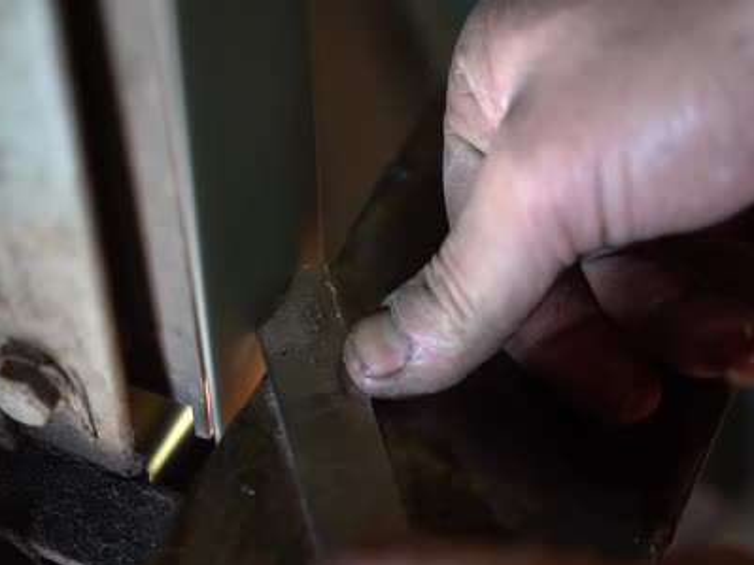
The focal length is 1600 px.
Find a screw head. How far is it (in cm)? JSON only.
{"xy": [31, 386], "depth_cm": 38.2}
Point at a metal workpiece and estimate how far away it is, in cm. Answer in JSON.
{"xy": [327, 420], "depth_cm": 39.5}
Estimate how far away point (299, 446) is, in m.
0.389
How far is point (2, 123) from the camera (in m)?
0.342
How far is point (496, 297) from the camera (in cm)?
39.9
